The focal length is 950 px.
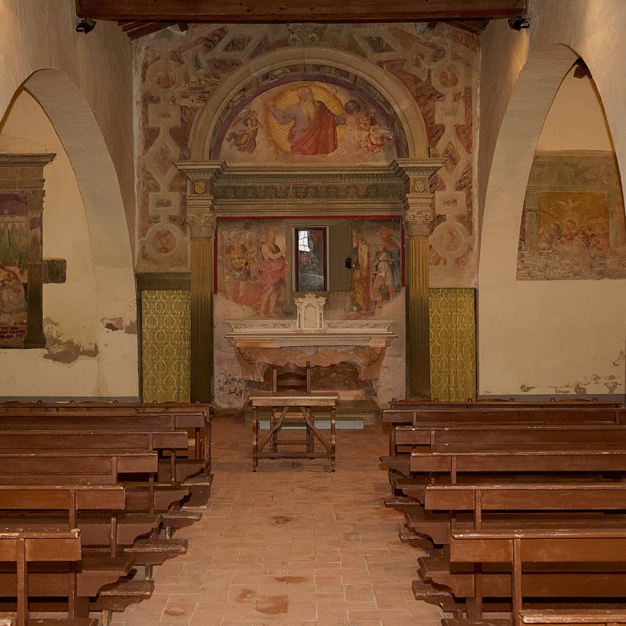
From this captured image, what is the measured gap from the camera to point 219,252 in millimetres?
15167

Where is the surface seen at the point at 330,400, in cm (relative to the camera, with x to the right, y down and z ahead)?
(18, 89, 977)

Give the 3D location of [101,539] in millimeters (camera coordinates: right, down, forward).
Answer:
(-1084, 1159, 4939)

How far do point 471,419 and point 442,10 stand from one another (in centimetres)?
597

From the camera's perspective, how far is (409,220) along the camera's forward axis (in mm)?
14706

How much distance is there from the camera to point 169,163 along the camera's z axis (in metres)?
14.9

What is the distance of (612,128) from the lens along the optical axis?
26.5 feet

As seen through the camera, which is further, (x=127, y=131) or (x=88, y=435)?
(x=127, y=131)

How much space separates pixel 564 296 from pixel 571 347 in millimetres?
800

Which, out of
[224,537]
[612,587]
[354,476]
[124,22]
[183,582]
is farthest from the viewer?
[124,22]

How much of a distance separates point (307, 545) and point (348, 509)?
1266 mm

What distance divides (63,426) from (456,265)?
28.5 ft

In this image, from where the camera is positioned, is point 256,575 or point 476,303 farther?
point 476,303

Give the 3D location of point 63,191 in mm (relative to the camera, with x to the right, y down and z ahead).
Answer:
(-3990, -1944, 15125)

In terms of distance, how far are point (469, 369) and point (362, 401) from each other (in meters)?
1.77

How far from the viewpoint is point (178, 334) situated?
49.1 feet

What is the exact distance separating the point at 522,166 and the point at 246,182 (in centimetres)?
433

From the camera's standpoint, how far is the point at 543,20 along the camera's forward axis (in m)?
10.2

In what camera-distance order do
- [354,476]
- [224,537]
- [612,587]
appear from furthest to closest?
[354,476] → [224,537] → [612,587]

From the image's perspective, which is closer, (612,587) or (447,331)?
(612,587)

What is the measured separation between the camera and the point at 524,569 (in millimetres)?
4329

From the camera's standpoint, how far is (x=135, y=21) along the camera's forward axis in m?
13.4

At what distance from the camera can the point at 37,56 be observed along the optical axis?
31.0 ft
